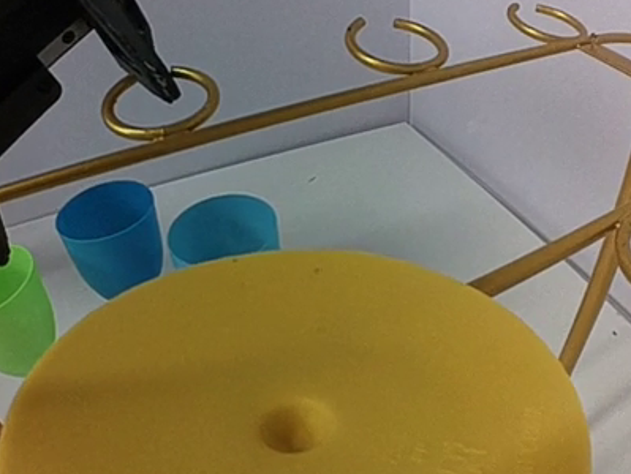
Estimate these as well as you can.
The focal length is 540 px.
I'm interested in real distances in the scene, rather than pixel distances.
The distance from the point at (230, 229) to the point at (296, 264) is 338 millimeters.
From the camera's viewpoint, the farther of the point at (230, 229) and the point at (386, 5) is the point at (386, 5).
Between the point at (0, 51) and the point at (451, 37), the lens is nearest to the point at (0, 51).
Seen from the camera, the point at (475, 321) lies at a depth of 79 millimeters.
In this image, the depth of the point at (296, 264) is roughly 94 millimeters.
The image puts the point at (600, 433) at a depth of 399 millimeters.
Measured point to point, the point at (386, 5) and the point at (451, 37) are 116 millimeters apart.
